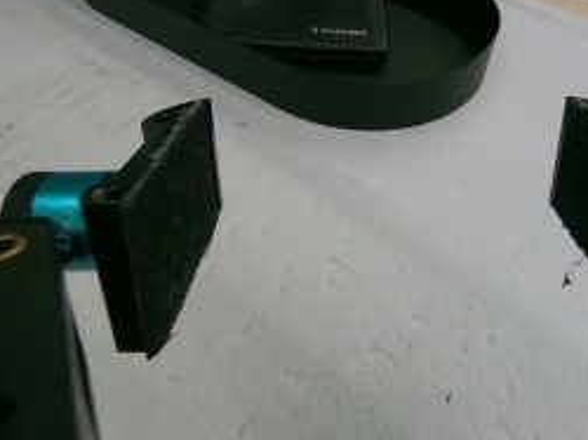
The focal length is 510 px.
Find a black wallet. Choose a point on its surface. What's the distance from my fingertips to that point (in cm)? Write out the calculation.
Where the fingertips would meet: at (385, 189), depth ≈ 11.2 cm
Black wallet: at (295, 5), depth ≈ 30.7 cm
Ahead = object depth − fingertip depth = 30.7 − 11.2 = 19.5 cm
Right of the fingertips ≈ -3.9 cm
Down from the fingertips ≈ -9.9 cm
Total distance = √(ahead² + right² + down²) = √(19.5² + (-3.9)² + (-9.9)²) = 22.2 cm
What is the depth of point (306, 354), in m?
0.176
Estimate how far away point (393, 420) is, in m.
0.163
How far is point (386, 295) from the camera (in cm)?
19.4
